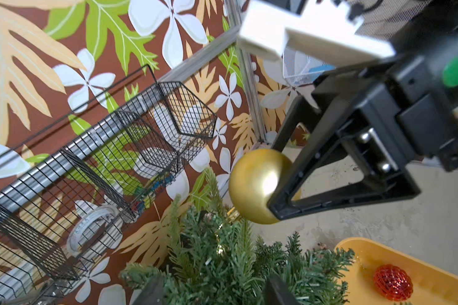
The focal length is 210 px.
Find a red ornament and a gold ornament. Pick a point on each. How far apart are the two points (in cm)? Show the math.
Red ornament: at (392, 281), depth ≈ 35.9 cm
Gold ornament: at (258, 170), depth ≈ 15.1 cm
Offset in the image plane ≈ 33.1 cm
Depth offset = 35.9 - 15.1 = 20.8 cm
Total distance = sqrt(offset in the image plane^2 + depth offset^2) = sqrt(33.1^2 + 20.8^2) = 39.1 cm
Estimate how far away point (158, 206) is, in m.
0.565
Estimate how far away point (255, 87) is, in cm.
76.8
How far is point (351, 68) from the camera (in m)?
0.132
